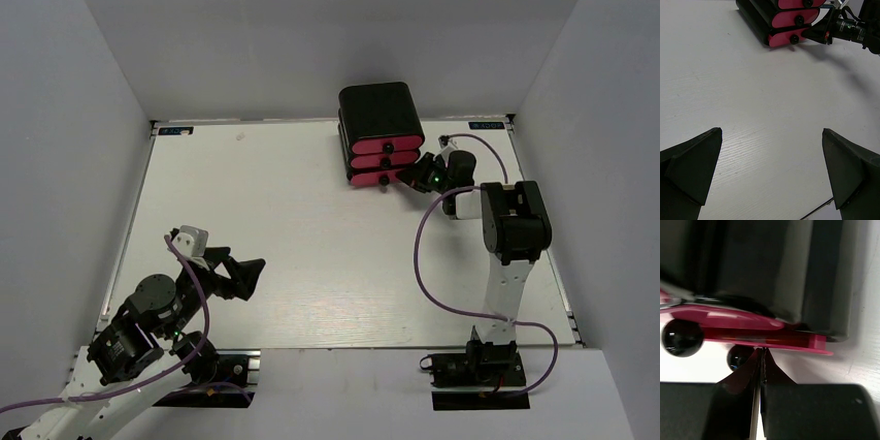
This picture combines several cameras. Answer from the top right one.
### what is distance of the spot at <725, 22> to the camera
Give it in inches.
22.7 inches

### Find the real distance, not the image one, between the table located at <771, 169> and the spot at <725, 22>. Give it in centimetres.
47.1 centimetres

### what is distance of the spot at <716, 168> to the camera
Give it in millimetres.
356 millimetres

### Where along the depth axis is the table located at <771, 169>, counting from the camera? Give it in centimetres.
38.3 centimetres

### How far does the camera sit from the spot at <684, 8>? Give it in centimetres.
55.8 centimetres

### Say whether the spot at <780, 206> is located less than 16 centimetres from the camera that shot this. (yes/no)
no

